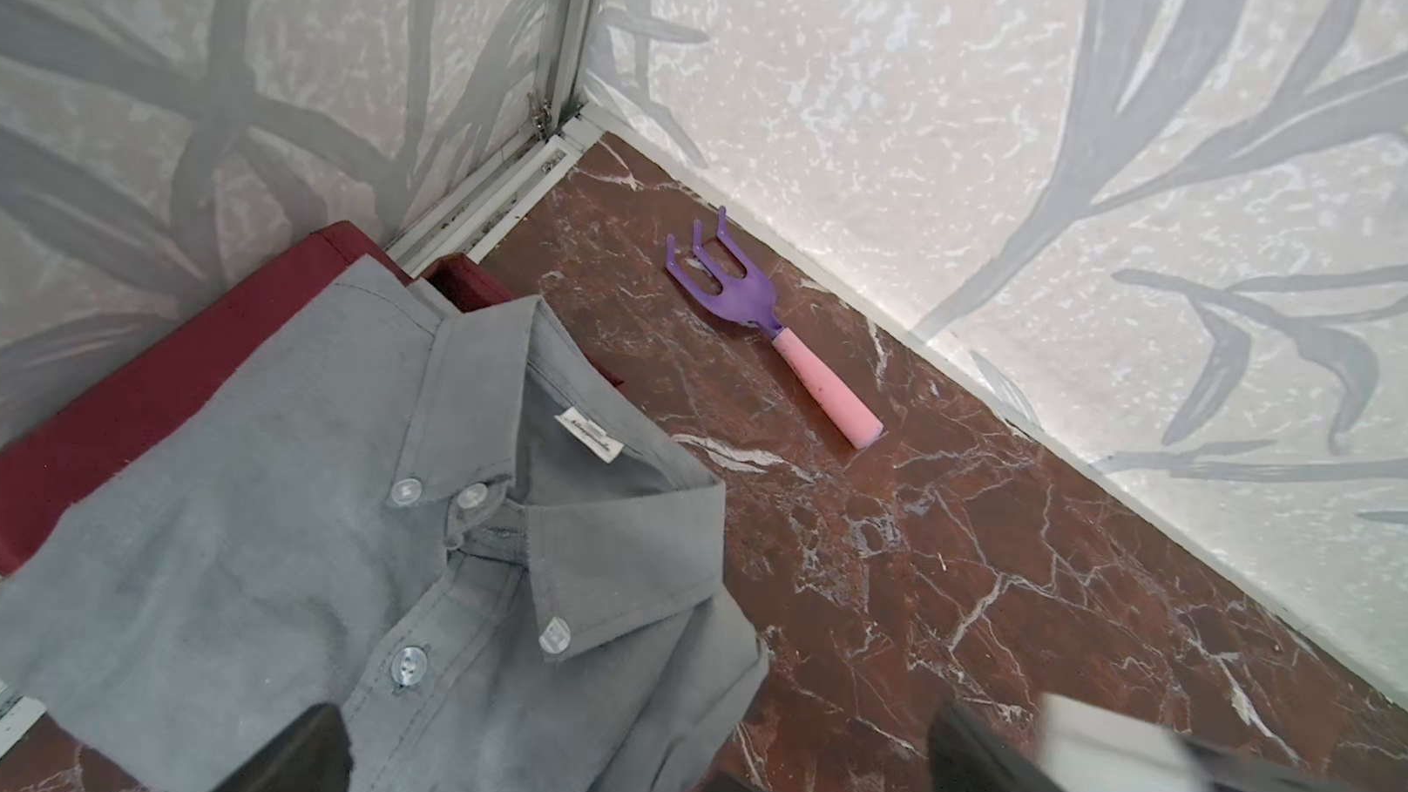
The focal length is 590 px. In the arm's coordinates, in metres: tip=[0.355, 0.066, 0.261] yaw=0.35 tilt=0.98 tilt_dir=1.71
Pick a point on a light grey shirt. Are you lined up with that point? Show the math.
Light grey shirt: at (313, 574)
Spot straight below the gripper: (523, 742)
Offset right in the image ≈ -0.080 m
Offset up in the image ≈ 0.052 m
Image right, in the arm's axes = (cos(yaw), sin(yaw)) = (cos(0.35), sin(0.35)) = (0.939, 0.343)
Image up, in the arm's axes = (-sin(yaw), cos(yaw)) = (-0.343, 0.939)
Move = offset right × image right + offset up × image up = -0.080 × (0.939, 0.343) + 0.052 × (-0.343, 0.939) = (-0.093, 0.021) m
Target = tip + move = (0.355, 0.066) + (-0.093, 0.021) = (0.262, 0.087) m
Distance to move = √((-0.093)² + 0.021²) = 0.095 m
Lined up (within 0.02 m)? 0.095 ≥ 0.02, so no
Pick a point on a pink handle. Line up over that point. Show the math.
Pink handle: at (829, 389)
Spot straight below the gripper: (523, 742)
Offset right in the image ≈ 0.223 m
Offset up in the image ≈ 0.217 m
Image right, in the arm's axes = (cos(yaw), sin(yaw)) = (cos(0.35), sin(0.35)) = (0.939, 0.343)
Image up, in the arm's axes = (-sin(yaw), cos(yaw)) = (-0.343, 0.939)
Move = offset right × image right + offset up × image up = 0.223 × (0.939, 0.343) + 0.217 × (-0.343, 0.939) = (0.135, 0.280) m
Target = tip + move = (0.355, 0.066) + (0.135, 0.280) = (0.490, 0.346) m
Distance to move = √(0.135² + 0.280²) = 0.311 m
Lined up before moving (within 0.02 m)? 0.311 ≥ 0.02, so no
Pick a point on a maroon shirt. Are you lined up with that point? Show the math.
Maroon shirt: at (105, 428)
Spot straight below the gripper: (523, 742)
Offset right in the image ≈ -0.205 m
Offset up in the image ≈ 0.131 m
Image right, in the arm's axes = (cos(yaw), sin(yaw)) = (cos(0.35), sin(0.35)) = (0.939, 0.343)
Image up, in the arm's axes = (-sin(yaw), cos(yaw)) = (-0.343, 0.939)
Move = offset right × image right + offset up × image up = -0.205 × (0.939, 0.343) + 0.131 × (-0.343, 0.939) = (-0.237, 0.053) m
Target = tip + move = (0.355, 0.066) + (-0.237, 0.053) = (0.118, 0.119) m
Distance to move = √((-0.237)² + 0.053²) = 0.243 m
Lined up (within 0.02 m)? 0.243 ≥ 0.02, so no
